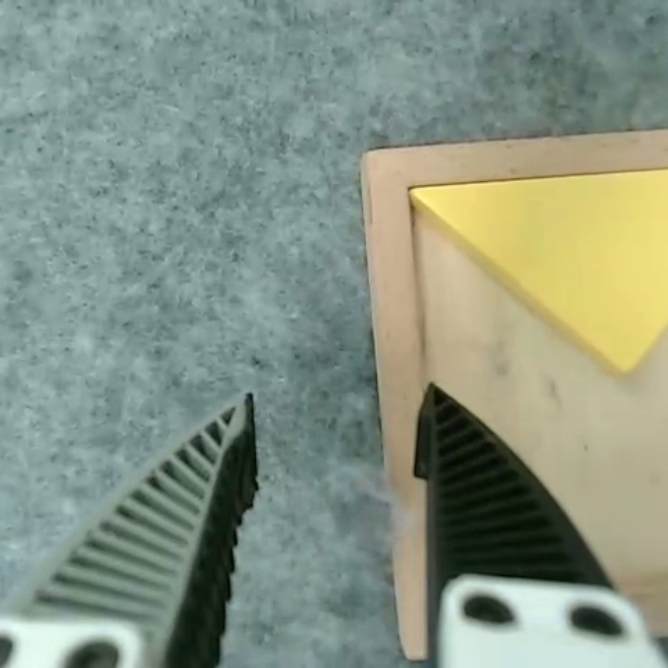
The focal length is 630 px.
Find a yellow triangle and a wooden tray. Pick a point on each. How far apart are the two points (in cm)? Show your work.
Yellow triangle: pixel (607, 251), depth ≈ 15.2 cm
Wooden tray: pixel (632, 451), depth ≈ 15.8 cm
Gap in the image plane ≈ 5.0 cm
Depth gap = 15.8 − 15.2 = 0.6 cm
Distance = √(gap in the image plane² + depth gap²) = √(5.0² + 0.6²) = 5.0 cm
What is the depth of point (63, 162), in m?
0.16
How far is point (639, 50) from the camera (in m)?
0.17
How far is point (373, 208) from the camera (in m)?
0.15
